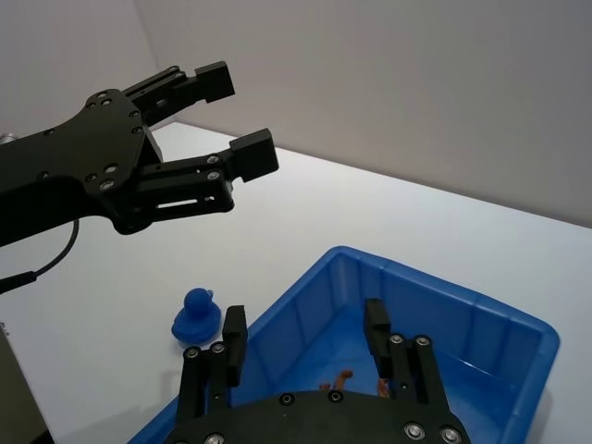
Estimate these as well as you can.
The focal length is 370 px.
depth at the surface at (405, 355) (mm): 143
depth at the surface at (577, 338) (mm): 302
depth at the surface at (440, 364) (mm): 299
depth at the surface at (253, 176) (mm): 161
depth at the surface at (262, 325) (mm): 278
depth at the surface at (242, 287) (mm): 424
